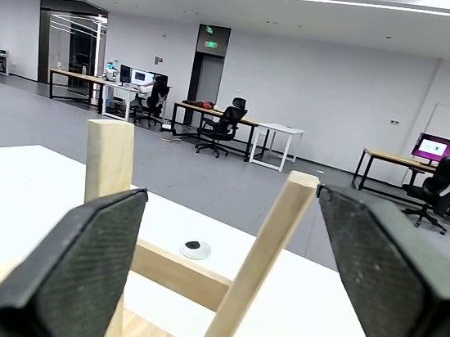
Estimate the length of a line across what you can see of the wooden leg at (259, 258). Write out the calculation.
True size ≈ 1.6 cm
Edges: (249, 253), (271, 265)
Size in pixels = √((271 - 249)² + (265 - 253)²) = 25 px
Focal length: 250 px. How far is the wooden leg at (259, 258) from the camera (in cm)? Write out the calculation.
Distance = focal length · true size / size in pixels = 250 · 1.6 / 25 = 16.0 cm
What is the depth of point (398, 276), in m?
0.057
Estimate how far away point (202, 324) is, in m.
0.294
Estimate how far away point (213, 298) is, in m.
0.189
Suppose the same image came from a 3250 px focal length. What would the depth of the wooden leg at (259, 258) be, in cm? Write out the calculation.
Distance = focal length · true size / size in pixels = 3250 · 1.6 / 25 = 208.0 cm
